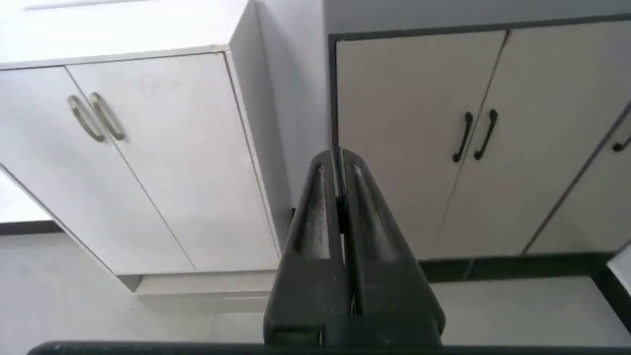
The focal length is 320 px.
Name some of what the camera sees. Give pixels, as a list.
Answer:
- white cabinet [129, 169]

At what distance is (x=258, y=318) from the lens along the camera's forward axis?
97.7cm

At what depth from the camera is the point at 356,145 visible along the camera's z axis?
2.078ft

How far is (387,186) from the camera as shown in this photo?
0.721 metres
